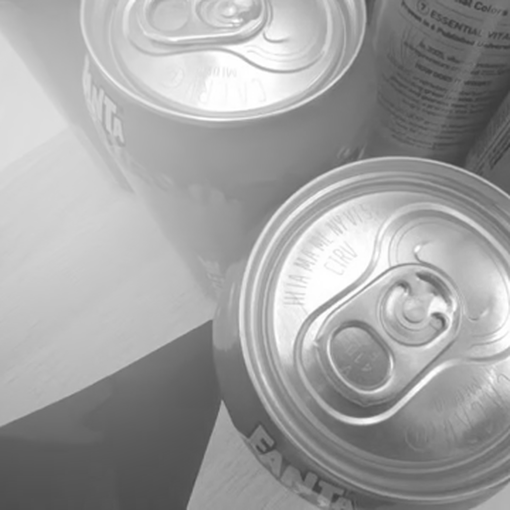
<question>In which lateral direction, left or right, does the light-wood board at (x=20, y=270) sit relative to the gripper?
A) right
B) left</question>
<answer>B</answer>
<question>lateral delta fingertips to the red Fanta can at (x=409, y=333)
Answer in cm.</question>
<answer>right 0.4 centimetres</answer>
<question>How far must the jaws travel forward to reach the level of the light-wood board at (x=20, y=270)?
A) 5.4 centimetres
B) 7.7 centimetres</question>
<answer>B</answer>
